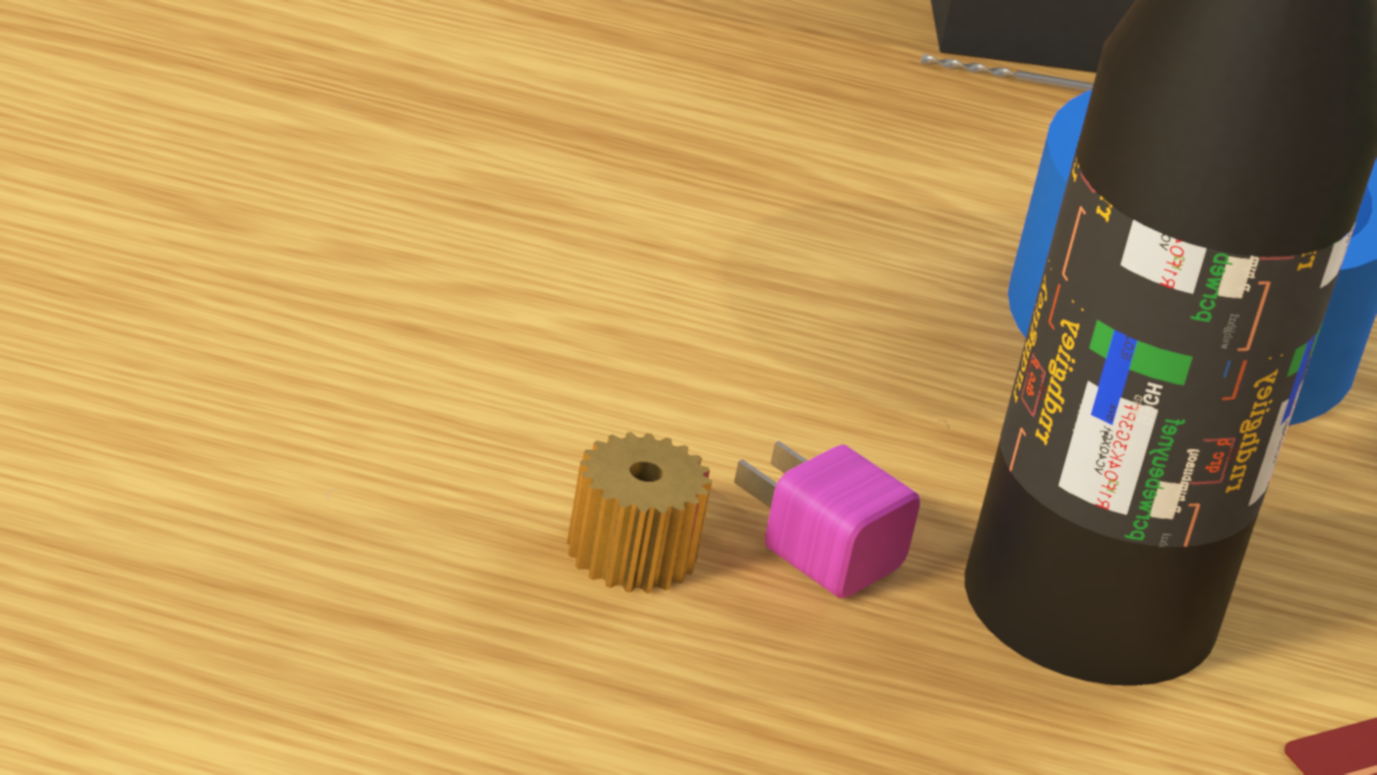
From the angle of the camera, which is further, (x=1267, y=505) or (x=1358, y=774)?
(x=1267, y=505)

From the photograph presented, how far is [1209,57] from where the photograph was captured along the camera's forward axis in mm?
583

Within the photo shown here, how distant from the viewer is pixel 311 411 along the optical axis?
701 millimetres

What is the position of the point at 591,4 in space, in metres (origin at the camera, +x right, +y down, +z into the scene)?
(-0.029, -0.115, 0.891)

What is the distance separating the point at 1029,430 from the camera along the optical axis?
2.116 ft

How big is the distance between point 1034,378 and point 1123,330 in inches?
1.27

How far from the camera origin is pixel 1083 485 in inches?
25.07

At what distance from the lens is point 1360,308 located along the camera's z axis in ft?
2.46

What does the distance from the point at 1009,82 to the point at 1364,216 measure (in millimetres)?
152

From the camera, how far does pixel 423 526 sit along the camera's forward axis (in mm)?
671

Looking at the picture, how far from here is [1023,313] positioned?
77.5 centimetres

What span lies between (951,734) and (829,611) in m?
0.04

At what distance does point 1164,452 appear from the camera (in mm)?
626

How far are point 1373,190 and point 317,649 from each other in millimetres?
311

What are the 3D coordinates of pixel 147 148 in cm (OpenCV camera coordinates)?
(-14.4, -6.4, 78.5)

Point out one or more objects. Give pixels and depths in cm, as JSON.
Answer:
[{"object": "charger", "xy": [834, 515], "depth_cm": 66.3}]

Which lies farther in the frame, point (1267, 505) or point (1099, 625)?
point (1267, 505)

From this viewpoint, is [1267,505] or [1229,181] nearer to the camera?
[1229,181]
